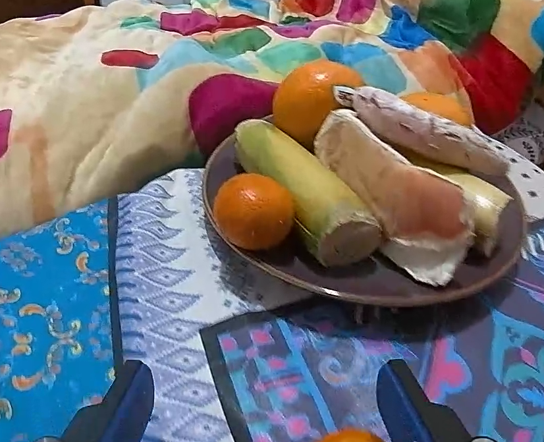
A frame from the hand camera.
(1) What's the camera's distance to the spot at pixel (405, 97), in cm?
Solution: 25.3 cm.
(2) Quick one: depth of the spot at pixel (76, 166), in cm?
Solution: 38.5 cm.
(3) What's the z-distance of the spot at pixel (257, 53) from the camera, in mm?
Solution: 544 mm.
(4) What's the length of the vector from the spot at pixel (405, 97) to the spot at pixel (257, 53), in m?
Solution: 0.346 m.
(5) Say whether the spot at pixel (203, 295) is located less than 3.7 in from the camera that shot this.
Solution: No.
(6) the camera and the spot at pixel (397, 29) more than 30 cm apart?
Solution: Yes.
